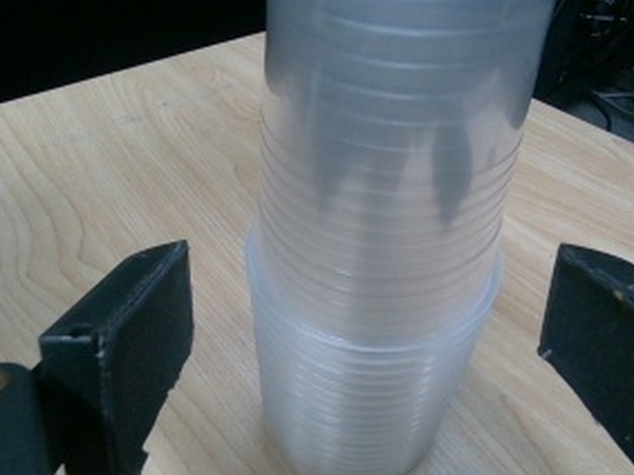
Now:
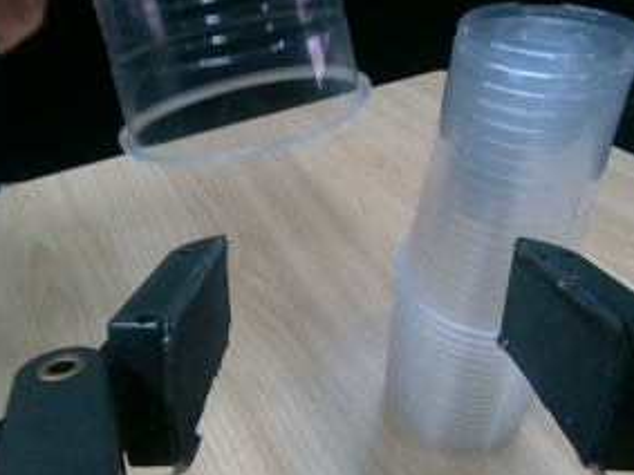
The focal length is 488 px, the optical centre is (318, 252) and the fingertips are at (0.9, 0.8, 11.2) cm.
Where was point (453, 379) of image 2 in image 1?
[341, 409]
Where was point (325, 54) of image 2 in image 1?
out of view
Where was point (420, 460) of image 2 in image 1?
out of view
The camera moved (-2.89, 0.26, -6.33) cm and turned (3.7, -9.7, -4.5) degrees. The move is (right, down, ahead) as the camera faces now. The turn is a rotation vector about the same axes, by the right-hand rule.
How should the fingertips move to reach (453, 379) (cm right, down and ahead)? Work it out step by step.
In image 1: (341, 409)
Lens distortion: small
Without the rotation = (341, 409) rotated by (-3.7, 9.7, 4.5) degrees = (412, 453)
Shift in y = 453 - 379 = 74 px
Pixels from centre = 453 - 252 = 201 px
Depth = (focal length · move down - pixels from centre · move ahead) / shift = (488 · 0.26 - 201 · (-6.33)) / 74 = (126.88 - (-1272.33)) / 74 = 1399.21 / 74 = 18.9 cm
Right of the camera = (x - centre x) · depth / focal length = (453 - 318) · 18.9 / 488 = 5.2 cm
Down from the camera = (y - centre y) · depth / focal length = (379 - 252) · 18.9 / 488 = 4.9 cm
Offset = (right, down, depth) - fingertips = (5.2, 4.9, 18.9) - (0.9, 0.8, 11.2) = (4.3, 4.1, 7.7) cm
Between the fingers? no
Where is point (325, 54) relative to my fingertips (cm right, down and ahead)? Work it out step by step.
In image 1: out of view, so can't triangulate
Depth by eye ≈ 12.1 cm
Right of the camera = (x - centre x) · depth / focal length = (325 - 318) · 12.1 / 488 = 0.2 cm
Down from the camera = (y - centre y) · depth / focal length = (54 - 252) · 12.1 / 488 = -4.9 cm
Offset = (right, down, depth) - fingertips = (0.2, -4.9, 12.1) - (0.9, 0.8, 11.2) = (-0.7, -5.7, 0.9) cm
Between the fingers? no
